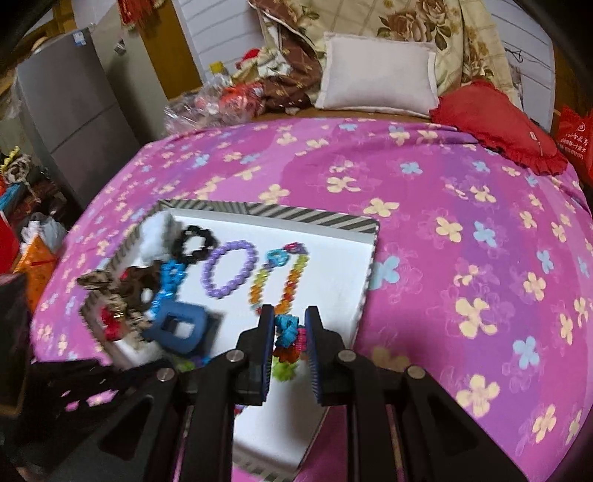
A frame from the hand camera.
**Question:** What's the depth to the spot at [203, 347]? Roughly is fine.
**Answer:** 19 cm

**Question:** which of the spot at [361, 83] and the spot at [248, 174] does the camera see from farther away
**Answer:** The spot at [361, 83]

**Question:** From where the camera is, is the spot at [321, 174] the more distant one compared to the spot at [219, 268]? Yes or no?
**Answer:** Yes

**Question:** The spot at [430, 308] closer than the spot at [139, 289]? Yes or no?
**Answer:** Yes

**Question:** How far is the spot at [139, 289] from the spot at [203, 347]? Roughly is fine.
**Answer:** 10 cm

**Question:** The spot at [321, 174] is how far from the spot at [361, 83]? Roughly is fine.
**Answer:** 50 cm

**Question:** how far the spot at [219, 268] from the spot at [430, 308]
Roughly is fine.
**Answer:** 22 cm

